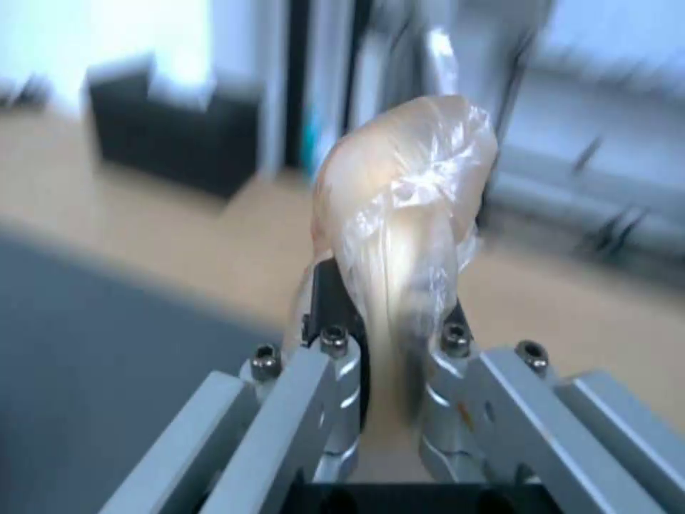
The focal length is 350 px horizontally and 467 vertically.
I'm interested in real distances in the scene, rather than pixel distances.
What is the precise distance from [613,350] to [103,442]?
0.57 metres

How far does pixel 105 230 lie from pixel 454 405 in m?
0.49

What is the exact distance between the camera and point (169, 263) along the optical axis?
0.42m

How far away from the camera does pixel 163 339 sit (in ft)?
1.11

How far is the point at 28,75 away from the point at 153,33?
27.3 centimetres

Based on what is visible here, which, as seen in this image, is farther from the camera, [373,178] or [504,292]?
[504,292]

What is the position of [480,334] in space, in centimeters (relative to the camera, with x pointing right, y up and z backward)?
(16.8, -7.4, -42.5)

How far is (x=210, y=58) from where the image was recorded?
0.58 metres

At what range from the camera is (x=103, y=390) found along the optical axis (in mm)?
290

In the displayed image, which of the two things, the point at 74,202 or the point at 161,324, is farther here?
the point at 74,202

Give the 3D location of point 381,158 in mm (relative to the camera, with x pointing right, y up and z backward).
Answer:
(13, 25, -123)

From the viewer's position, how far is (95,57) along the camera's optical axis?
57.1 centimetres

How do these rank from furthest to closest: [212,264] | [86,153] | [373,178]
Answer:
1. [86,153]
2. [212,264]
3. [373,178]

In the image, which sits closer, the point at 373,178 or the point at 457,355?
the point at 457,355

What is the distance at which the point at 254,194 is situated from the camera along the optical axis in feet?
1.90

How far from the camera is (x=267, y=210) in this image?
1.811 ft

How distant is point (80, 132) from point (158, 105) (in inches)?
9.86

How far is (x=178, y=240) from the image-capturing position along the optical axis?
0.45 metres

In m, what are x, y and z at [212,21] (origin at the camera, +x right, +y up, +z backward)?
(-0.210, 0.281, -0.562)

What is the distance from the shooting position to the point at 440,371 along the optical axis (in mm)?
92

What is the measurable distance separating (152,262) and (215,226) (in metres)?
0.10

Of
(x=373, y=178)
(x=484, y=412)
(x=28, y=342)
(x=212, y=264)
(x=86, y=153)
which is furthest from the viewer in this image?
(x=86, y=153)

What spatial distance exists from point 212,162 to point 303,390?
44.9cm
